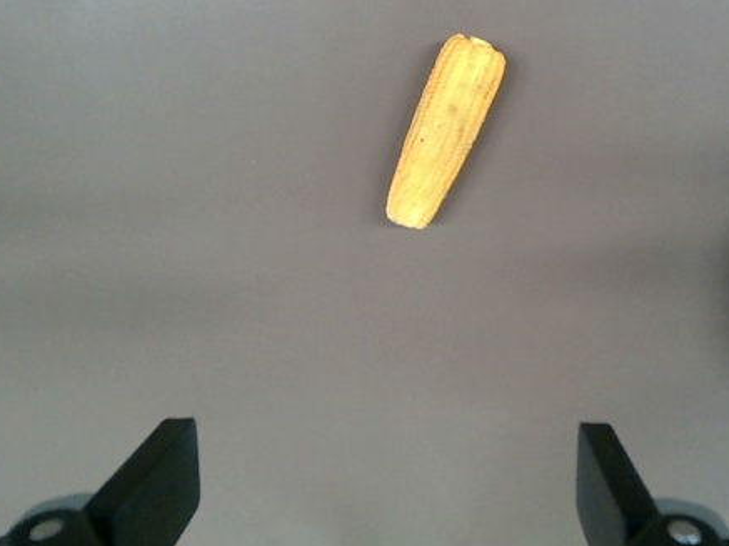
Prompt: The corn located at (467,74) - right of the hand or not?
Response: yep

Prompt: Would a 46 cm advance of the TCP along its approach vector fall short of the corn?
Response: nope

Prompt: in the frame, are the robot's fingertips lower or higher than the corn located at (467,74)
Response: lower

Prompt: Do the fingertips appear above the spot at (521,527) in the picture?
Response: yep

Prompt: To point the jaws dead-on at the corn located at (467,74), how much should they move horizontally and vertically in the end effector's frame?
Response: right 3.7 cm and up 11.7 cm

